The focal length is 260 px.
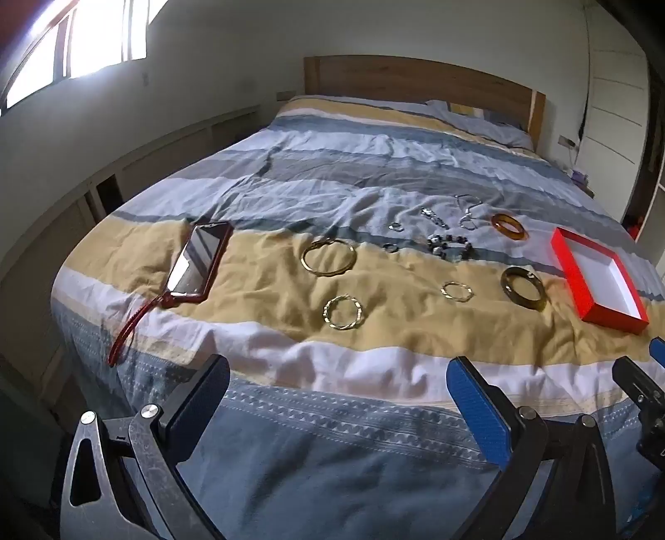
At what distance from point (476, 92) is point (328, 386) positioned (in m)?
2.055

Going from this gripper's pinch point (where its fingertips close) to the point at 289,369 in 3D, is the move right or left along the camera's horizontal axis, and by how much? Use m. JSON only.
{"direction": "left", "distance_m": 0.043}

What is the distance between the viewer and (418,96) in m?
1.409

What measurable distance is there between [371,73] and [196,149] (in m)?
1.324

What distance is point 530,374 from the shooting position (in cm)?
19.7

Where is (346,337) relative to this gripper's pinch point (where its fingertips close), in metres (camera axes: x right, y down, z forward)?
(0.008, 0.020, 0.124)

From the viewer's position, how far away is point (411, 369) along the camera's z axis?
0.213 m

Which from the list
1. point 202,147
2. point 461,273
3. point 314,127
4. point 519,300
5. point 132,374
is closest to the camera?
point 132,374

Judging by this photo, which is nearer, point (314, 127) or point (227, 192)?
point (227, 192)

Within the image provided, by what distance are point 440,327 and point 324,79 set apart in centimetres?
201.4

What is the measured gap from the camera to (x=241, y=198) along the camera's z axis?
44.5cm

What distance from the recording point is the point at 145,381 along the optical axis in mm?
202

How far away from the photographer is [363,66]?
1.357 meters

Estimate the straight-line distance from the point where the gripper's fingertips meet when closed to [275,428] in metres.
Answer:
0.085

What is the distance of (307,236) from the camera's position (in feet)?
1.197

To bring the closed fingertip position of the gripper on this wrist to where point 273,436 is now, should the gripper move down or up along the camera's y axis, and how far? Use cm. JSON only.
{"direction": "down", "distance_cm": 7.2}

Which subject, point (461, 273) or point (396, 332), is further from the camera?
point (461, 273)

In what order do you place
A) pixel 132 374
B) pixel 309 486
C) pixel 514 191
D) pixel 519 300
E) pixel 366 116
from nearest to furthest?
pixel 309 486
pixel 132 374
pixel 519 300
pixel 514 191
pixel 366 116

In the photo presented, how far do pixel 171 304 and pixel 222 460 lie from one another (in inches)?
9.01

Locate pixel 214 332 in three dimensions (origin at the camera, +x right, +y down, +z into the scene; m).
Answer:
(-0.125, 0.050, 0.233)

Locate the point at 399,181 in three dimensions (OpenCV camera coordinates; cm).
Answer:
(13.7, -22.6, 52.7)

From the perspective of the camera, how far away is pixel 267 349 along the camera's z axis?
22.7 cm

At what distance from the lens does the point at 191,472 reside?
0.431ft

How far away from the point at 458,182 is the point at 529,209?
0.197 meters

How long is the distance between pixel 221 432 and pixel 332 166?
23.45 inches

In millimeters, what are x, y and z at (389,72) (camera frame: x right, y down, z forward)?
(368, -1508, 1345)

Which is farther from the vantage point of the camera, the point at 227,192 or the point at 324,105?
the point at 324,105
